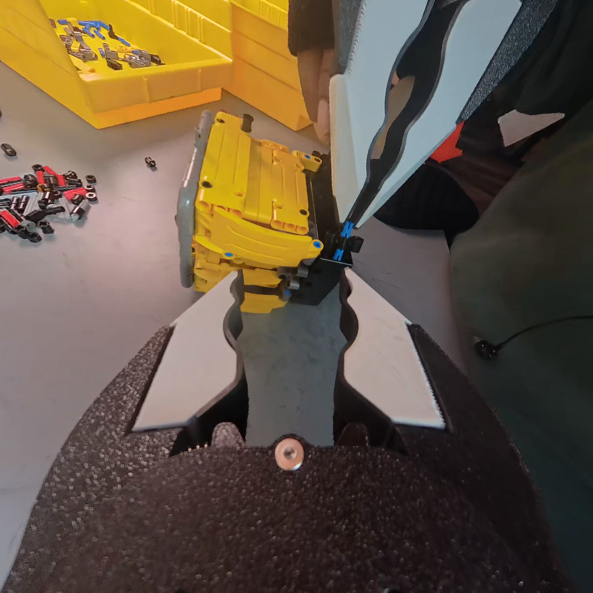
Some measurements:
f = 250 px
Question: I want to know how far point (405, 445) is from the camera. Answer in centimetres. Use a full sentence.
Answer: The z-distance from the camera to point (405, 445) is 5.8 centimeters.

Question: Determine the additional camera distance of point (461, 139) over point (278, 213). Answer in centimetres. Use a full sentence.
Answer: The additional distance from the camera to point (461, 139), beyond point (278, 213), is 245.2 centimeters.

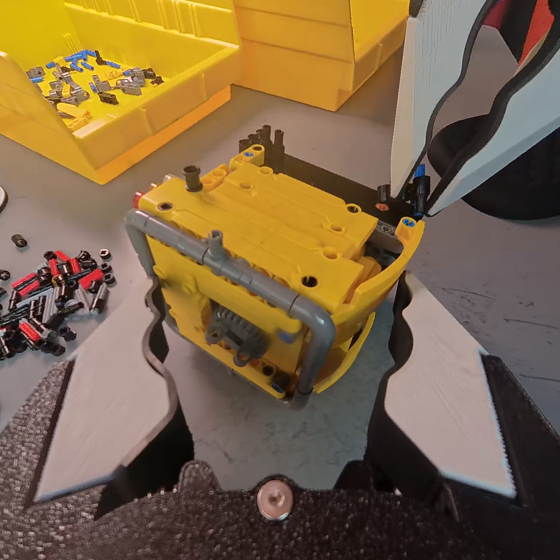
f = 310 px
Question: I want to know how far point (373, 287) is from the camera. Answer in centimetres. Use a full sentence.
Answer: The z-distance from the camera to point (373, 287) is 10.3 centimeters.

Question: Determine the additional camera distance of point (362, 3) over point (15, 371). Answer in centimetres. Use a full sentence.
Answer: The additional distance from the camera to point (362, 3), beyond point (15, 371), is 25.0 centimeters.

